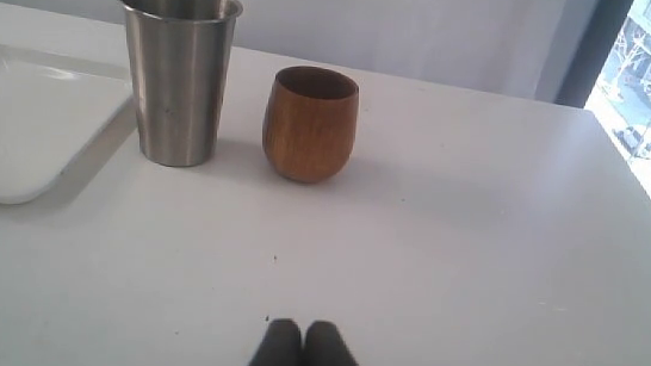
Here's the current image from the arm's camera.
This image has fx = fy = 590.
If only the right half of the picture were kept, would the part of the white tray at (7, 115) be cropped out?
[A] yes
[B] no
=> A
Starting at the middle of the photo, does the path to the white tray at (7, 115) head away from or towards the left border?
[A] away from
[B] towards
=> B
